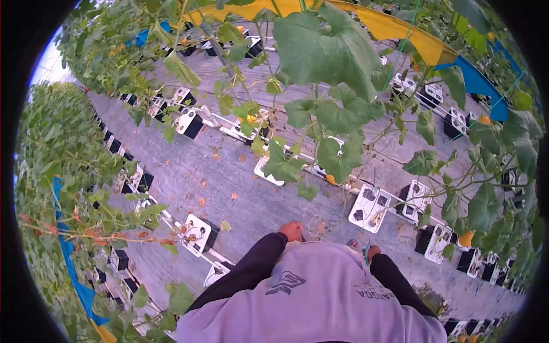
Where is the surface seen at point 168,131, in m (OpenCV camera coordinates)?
(-1.178, -0.482, 1.478)

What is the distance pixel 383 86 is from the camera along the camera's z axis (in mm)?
581

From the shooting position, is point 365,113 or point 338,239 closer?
point 365,113

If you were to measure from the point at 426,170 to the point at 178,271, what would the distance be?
223.0 cm

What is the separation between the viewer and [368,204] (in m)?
1.160

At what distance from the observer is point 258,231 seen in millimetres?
1448

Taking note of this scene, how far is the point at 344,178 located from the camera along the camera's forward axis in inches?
25.47

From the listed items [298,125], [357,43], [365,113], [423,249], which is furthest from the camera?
[423,249]

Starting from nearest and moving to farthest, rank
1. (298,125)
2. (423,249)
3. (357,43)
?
(357,43) < (298,125) < (423,249)

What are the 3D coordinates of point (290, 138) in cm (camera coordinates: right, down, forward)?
(6.8, -37.9, 163.3)

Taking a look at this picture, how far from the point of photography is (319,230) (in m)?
1.392

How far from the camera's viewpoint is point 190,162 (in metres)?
1.752

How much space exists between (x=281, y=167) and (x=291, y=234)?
0.315 meters

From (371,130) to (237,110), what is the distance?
123.6 cm

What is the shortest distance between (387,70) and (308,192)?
0.741 meters

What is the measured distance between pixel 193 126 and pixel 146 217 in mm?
1117

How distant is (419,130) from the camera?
1.889 ft

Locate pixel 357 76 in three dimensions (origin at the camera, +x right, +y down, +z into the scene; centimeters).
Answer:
(10.2, -14.1, 19.7)

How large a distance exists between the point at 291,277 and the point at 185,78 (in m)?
0.552

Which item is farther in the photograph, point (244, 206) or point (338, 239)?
point (244, 206)

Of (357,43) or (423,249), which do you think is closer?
(357,43)

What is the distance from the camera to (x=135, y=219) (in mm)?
934

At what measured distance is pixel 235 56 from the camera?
63.5 centimetres
